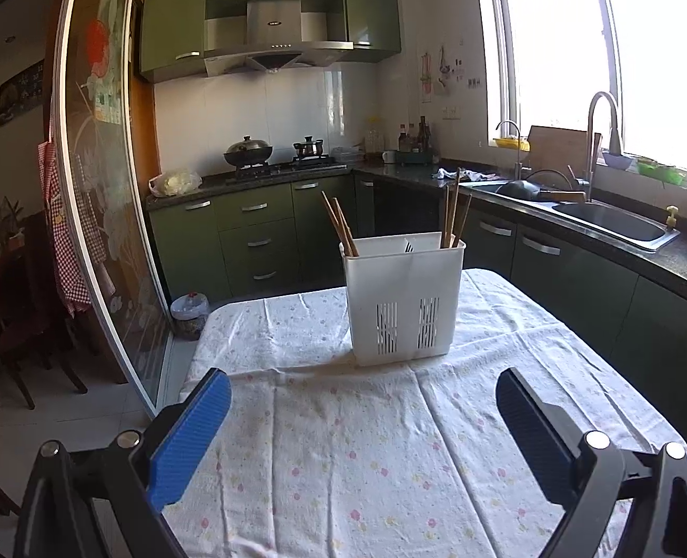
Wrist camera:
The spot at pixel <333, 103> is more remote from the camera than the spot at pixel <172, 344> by 54 cm.
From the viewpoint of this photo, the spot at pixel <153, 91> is 173 cm away.
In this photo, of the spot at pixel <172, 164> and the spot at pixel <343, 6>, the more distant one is the spot at pixel <172, 164>.
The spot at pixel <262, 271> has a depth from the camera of 200 cm.
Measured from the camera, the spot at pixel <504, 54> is 129 cm away.
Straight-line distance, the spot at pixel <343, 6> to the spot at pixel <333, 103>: 80 cm.
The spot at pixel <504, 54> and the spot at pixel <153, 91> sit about 228 cm from each other.
